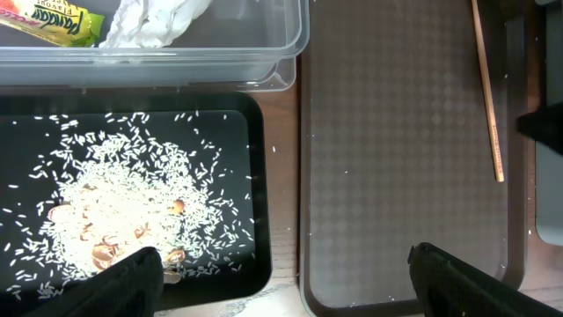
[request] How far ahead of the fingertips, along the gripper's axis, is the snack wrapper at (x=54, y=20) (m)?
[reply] 0.20 m.
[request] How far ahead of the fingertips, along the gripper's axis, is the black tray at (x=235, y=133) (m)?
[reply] 0.21 m.
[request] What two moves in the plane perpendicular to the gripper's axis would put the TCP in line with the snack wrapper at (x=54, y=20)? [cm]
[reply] Left by 20 cm, then up by 7 cm.
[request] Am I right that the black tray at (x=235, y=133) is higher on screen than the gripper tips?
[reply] Yes.
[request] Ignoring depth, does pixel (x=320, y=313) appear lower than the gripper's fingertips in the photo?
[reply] Yes.
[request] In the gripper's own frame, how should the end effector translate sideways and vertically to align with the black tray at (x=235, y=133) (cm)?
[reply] Left by 5 cm, then down by 3 cm.
